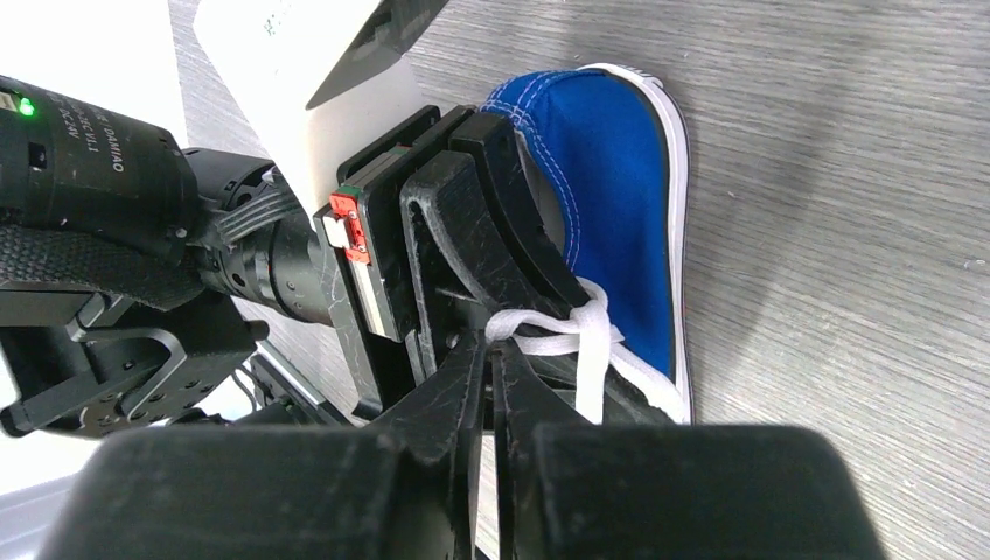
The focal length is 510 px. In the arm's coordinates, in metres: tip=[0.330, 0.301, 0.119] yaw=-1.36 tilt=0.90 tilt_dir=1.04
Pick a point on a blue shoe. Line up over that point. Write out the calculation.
Blue shoe: pixel (595, 117)
Going straight down, the gripper lands at: (649, 267)
Gap right in the picture: about -0.001 m
Gap up in the picture: about 0.063 m
Picture right, in the arm's axes = (cos(yaw), sin(yaw)) = (cos(-1.36), sin(-1.36)) = (0.209, -0.978)
Picture up, in the arm's axes = (-sin(yaw), cos(yaw)) = (0.978, 0.209)
Move = gap right * picture right + gap up * picture up = -0.001 * (0.209, -0.978) + 0.063 * (0.978, 0.209) = (0.061, 0.014) m
Target = tip + move = (0.330, 0.301) + (0.061, 0.014) = (0.391, 0.315) m
Length of the move = sqrt(0.061^2 + 0.014^2) = 0.063 m
Already lined up (within 0.02 m)? 0.063 >= 0.02, so no
